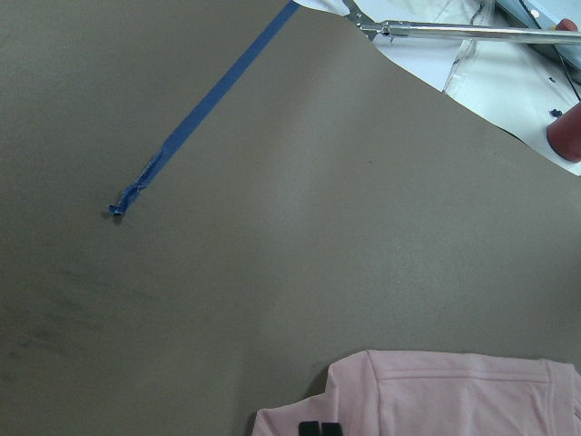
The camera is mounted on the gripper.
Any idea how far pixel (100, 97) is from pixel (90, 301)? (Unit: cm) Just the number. 13.4
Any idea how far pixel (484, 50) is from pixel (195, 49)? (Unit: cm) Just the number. 47.8
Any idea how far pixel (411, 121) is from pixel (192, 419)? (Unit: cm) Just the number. 27.3
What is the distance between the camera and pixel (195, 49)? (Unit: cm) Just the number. 31.4
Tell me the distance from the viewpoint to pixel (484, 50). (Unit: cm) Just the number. 61.4
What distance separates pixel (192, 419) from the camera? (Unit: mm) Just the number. 208
